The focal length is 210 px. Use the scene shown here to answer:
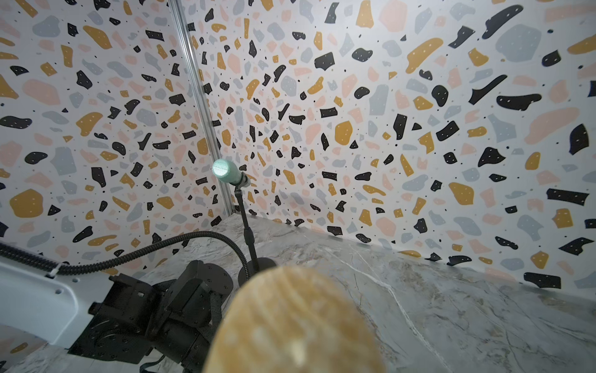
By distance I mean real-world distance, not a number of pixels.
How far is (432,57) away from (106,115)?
2.891ft

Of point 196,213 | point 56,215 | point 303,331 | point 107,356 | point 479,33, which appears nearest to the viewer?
point 303,331

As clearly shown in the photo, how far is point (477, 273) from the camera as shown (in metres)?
0.52

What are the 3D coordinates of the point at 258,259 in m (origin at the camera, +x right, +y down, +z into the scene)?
(-0.109, 0.213, 0.645)

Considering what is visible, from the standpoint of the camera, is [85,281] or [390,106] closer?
[85,281]

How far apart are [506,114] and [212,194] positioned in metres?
0.96

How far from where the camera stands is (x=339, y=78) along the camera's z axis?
22.06 inches

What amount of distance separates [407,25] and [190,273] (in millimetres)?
604

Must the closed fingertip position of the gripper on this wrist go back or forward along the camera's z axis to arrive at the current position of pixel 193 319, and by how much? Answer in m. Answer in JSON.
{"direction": "forward", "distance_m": 0.191}

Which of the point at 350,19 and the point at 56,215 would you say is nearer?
the point at 350,19

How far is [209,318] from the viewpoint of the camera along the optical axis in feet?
0.96

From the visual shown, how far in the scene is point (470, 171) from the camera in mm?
476

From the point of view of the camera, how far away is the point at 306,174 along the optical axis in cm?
72.4

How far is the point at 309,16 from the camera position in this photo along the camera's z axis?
0.55 metres

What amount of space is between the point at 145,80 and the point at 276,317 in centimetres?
87.4

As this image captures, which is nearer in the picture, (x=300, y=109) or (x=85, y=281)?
(x=85, y=281)

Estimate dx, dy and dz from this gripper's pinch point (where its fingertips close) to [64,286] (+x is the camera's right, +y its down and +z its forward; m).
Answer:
(-0.254, 0.054, 0.136)

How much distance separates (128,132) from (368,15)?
76.0 cm

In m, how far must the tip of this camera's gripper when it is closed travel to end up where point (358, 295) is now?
0.48

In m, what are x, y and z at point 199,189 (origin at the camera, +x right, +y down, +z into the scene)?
(-0.399, 0.015, 0.891)

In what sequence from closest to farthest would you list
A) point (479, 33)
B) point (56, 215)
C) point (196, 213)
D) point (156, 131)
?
point (479, 33)
point (56, 215)
point (156, 131)
point (196, 213)

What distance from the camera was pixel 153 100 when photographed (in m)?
0.73

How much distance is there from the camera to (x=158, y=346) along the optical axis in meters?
0.28

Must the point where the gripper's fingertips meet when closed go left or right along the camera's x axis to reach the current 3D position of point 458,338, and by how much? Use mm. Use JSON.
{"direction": "right", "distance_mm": 313}

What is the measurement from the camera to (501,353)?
14.42 inches

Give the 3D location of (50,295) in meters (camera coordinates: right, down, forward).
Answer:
(-0.253, 0.107, 0.218)

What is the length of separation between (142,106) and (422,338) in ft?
3.16
